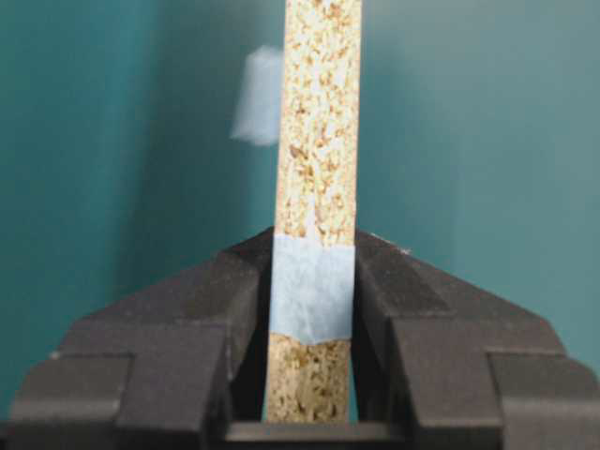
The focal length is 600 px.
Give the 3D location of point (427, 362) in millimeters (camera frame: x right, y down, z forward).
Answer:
(18, 18, 77)

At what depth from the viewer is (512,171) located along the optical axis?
20.7 centimetres

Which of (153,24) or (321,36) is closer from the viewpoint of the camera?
(321,36)

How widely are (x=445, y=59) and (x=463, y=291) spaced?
143 millimetres

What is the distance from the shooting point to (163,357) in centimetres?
7.8

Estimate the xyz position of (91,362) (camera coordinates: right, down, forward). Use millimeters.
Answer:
(-26, 18, 78)

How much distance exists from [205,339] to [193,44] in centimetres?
18.6

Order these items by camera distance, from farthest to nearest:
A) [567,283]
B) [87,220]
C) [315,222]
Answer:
[87,220] → [567,283] → [315,222]

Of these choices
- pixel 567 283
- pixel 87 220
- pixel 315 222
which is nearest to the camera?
pixel 315 222

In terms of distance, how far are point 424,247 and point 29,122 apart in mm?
171

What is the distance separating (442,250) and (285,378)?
110mm

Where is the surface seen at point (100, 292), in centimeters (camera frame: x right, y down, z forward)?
(-7.2, 2.7, 22.7)

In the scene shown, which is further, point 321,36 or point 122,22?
point 122,22

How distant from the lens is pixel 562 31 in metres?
0.21

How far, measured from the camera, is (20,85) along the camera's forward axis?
0.26 m

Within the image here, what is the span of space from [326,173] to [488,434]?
0.211 feet

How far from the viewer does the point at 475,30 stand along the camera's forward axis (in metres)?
0.22

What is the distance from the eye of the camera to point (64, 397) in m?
0.07

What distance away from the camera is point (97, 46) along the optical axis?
254mm

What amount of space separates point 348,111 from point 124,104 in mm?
150

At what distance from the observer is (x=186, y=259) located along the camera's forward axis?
223 millimetres

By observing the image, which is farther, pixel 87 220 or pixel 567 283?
pixel 87 220

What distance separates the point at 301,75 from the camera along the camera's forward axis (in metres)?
0.12
